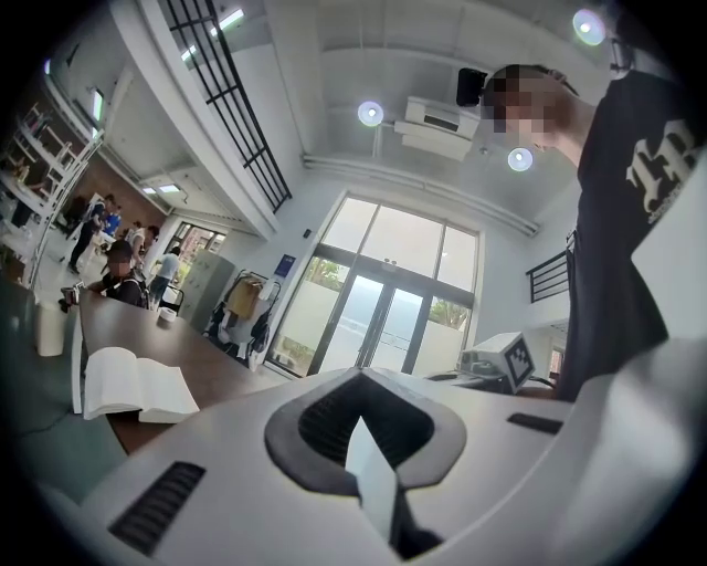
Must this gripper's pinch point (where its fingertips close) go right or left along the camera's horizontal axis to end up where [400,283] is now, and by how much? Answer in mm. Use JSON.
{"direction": "right", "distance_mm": 826}

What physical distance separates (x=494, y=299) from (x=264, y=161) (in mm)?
5212

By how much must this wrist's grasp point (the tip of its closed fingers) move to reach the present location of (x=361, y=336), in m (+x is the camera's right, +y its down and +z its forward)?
(0.069, 0.914, 2.779)

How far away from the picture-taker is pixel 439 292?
3.04 meters

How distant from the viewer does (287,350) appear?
288.8 cm

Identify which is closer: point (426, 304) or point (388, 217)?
point (426, 304)

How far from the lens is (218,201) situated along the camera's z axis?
2912 mm

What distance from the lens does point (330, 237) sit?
365.8cm

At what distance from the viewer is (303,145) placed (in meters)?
3.43

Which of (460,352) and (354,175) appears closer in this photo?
(460,352)

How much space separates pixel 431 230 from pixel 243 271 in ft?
13.46

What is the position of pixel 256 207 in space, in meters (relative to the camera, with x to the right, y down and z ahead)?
(-1.906, -1.431, 2.713)

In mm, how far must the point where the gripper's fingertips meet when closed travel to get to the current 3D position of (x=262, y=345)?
2841

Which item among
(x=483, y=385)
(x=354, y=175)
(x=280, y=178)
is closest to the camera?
(x=483, y=385)

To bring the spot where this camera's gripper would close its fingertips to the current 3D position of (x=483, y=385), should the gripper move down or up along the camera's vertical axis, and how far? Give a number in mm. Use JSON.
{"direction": "down", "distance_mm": 73}

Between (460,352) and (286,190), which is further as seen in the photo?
(286,190)

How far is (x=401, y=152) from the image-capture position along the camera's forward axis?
3.34m

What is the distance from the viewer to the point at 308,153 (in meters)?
3.65

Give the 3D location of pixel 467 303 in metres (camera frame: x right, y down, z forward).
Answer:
(2.175, 0.411, 2.919)

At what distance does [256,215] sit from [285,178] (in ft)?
4.39

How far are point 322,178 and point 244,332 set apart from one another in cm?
409.2

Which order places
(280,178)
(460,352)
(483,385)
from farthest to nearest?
(280,178)
(460,352)
(483,385)

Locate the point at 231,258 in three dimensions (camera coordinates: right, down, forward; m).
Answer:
(-2.875, -0.561, 3.245)

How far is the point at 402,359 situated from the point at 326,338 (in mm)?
1407

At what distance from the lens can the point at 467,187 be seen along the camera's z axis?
3.27 metres

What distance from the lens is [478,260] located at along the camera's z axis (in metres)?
3.18

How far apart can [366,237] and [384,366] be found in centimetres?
263.4
